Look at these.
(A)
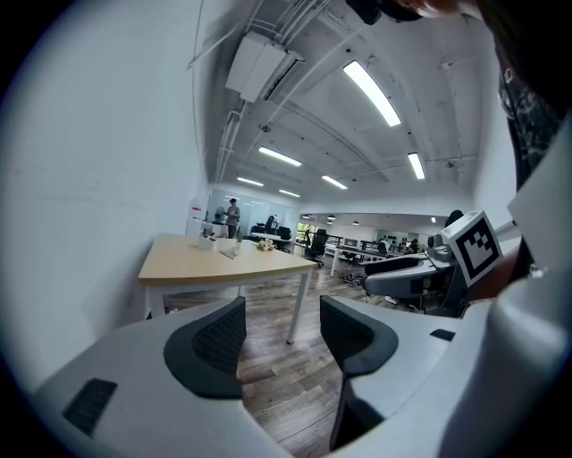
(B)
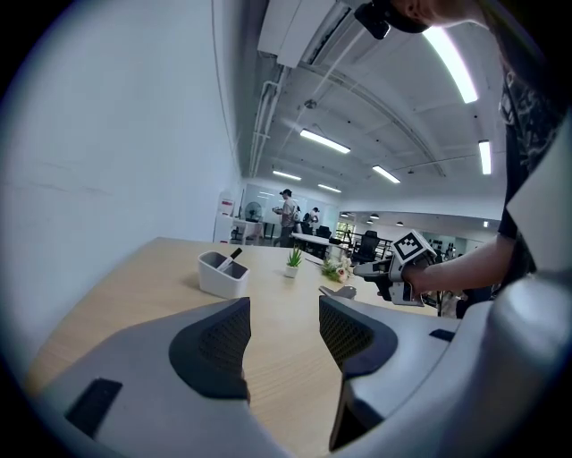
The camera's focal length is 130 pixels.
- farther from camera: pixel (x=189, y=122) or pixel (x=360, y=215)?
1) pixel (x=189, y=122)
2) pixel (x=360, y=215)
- 2
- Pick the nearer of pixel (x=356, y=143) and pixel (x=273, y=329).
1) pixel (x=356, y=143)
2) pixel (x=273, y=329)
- 2
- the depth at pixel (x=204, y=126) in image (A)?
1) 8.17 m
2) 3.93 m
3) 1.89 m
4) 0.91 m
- 3
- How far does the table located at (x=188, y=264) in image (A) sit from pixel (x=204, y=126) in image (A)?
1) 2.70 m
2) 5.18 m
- 1
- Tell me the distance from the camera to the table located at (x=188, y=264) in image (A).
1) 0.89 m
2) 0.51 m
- 2
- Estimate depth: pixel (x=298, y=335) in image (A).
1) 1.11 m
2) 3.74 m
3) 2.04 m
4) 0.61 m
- 1
